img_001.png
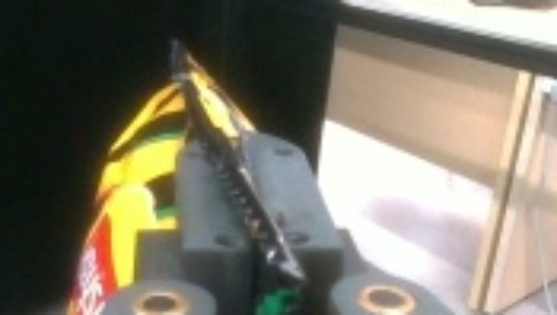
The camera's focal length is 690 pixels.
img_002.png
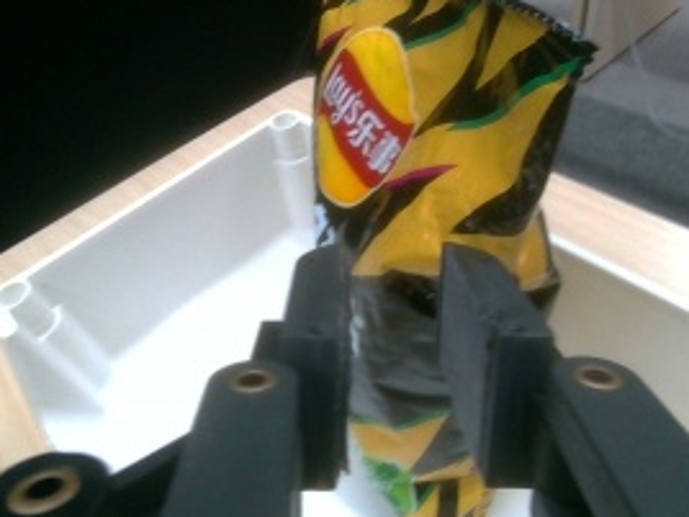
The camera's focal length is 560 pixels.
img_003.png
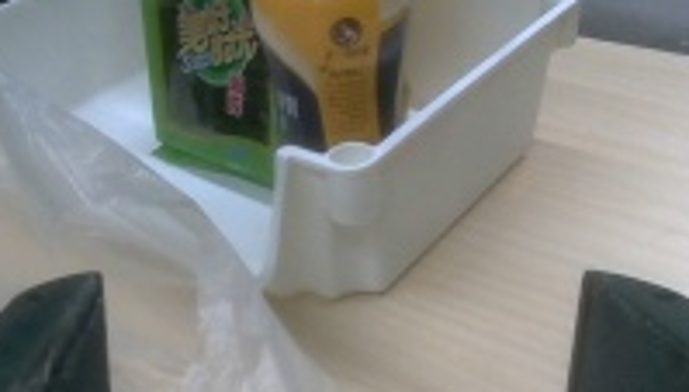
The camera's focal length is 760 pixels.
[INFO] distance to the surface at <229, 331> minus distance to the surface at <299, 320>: -0.5 ft
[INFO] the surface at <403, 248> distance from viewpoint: 1.1 ft
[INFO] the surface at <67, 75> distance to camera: 1.6 ft
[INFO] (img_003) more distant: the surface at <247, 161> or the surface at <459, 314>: The surface at <247, 161>
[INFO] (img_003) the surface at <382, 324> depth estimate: 1.0 ft
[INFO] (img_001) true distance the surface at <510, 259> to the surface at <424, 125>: 1.3 ft
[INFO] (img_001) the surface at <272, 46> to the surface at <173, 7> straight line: 0.7 ft
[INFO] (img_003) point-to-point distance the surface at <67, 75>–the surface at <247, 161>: 0.5 ft
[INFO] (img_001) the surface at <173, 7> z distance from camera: 4.7 ft
